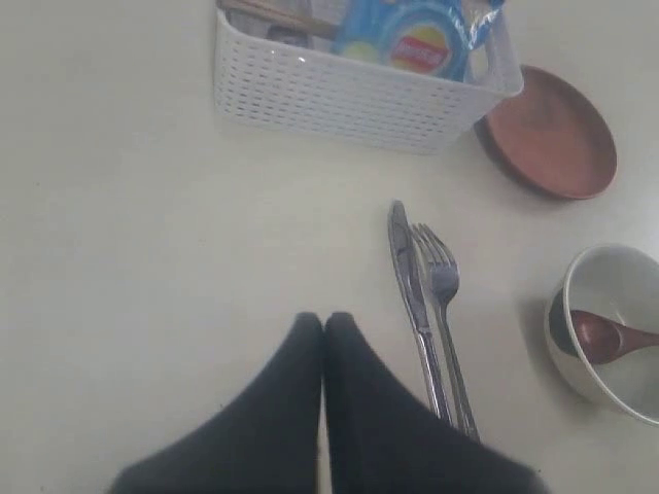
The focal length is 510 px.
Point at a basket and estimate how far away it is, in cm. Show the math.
Location: (273, 84)
Edge pixels: (215, 79), (522, 86)
Apparent span = sqrt((522 - 215)^2 + (86 - 79)^2) = 307 px
True span: about 22.1 cm
Depth = focal length * true span / apparent span = 510 * 22.1 / 307 = 36.7 cm
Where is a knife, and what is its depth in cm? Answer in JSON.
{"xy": [404, 254], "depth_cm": 37.4}
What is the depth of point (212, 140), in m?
0.381
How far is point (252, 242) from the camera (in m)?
0.352
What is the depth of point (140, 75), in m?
0.388
